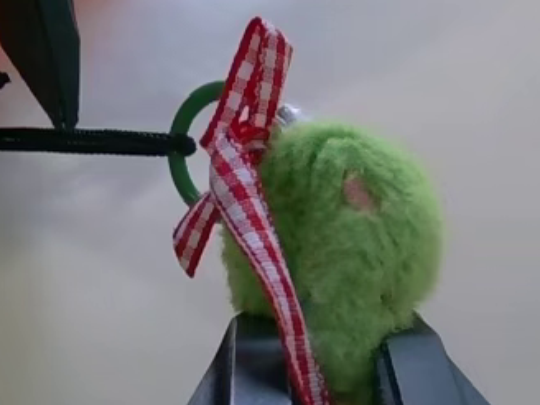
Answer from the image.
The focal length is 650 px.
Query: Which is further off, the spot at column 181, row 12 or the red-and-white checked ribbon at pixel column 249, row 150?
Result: The spot at column 181, row 12
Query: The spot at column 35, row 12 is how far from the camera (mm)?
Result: 133 millimeters
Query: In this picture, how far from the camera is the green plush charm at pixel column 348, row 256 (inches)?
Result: 3.0 inches
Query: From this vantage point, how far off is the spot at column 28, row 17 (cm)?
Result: 13.5 centimeters
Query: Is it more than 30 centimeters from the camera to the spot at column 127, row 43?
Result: No
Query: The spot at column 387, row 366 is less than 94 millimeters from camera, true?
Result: Yes
